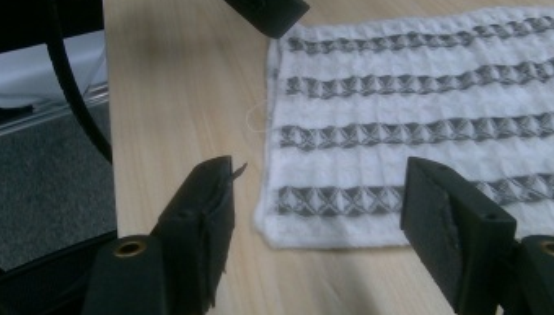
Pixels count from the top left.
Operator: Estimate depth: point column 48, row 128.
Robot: About 1137 mm.
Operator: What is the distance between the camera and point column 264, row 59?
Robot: Around 215 mm.
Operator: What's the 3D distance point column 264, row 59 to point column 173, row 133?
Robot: I get 72 mm.
